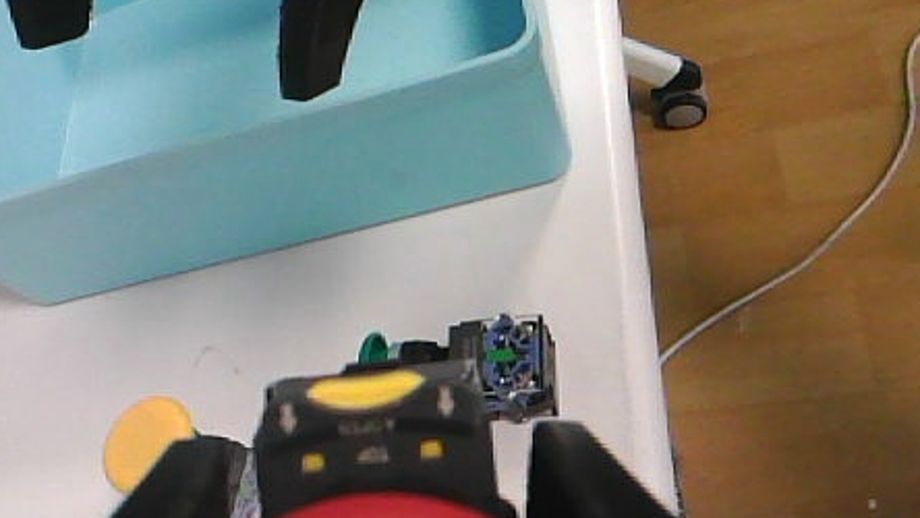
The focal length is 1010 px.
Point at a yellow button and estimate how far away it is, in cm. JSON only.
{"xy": [152, 423], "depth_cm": 37.9}
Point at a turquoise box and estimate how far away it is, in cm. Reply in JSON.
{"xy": [434, 119], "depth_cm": 40.7}
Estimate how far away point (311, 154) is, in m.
0.42
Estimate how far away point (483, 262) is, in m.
0.45
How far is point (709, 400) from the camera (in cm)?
109.5
